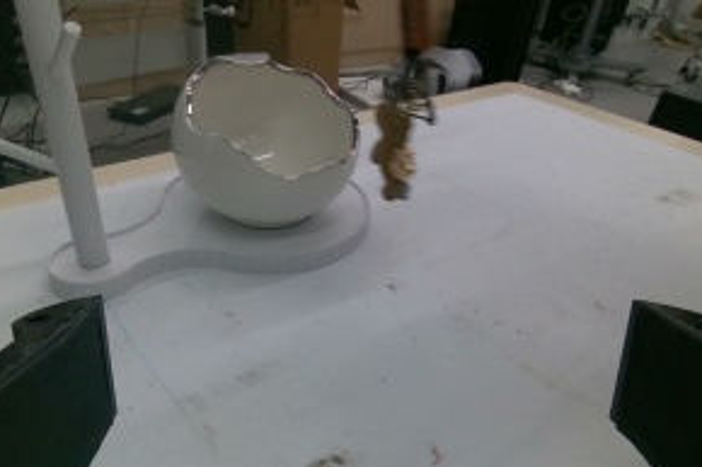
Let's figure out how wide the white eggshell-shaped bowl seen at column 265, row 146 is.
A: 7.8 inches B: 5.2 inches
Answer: B: 5.2 inches
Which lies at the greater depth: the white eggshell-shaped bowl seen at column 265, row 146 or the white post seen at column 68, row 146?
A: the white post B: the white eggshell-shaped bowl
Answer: B: the white eggshell-shaped bowl
